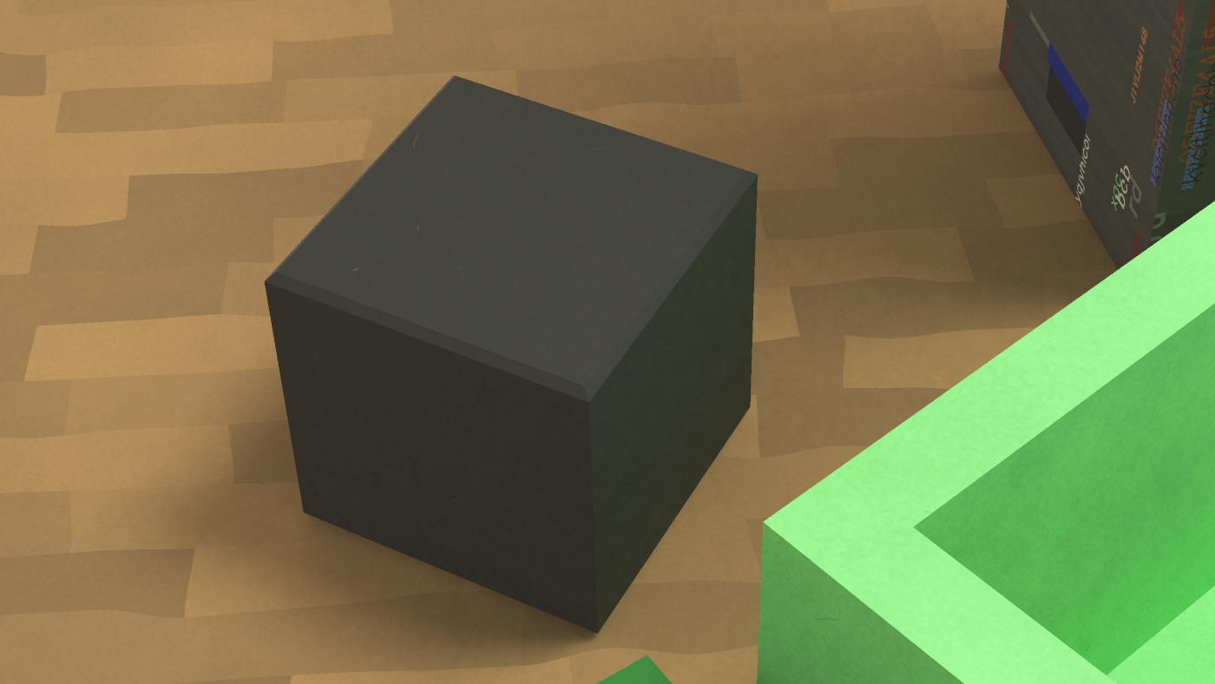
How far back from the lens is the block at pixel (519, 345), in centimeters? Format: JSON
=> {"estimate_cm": 32.9}
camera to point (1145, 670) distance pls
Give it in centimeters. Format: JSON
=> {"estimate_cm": 34.9}
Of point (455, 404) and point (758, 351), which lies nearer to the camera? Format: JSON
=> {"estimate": "point (455, 404)"}
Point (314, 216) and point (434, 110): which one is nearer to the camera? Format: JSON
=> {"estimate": "point (434, 110)"}
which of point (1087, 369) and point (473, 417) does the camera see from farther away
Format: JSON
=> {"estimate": "point (473, 417)"}
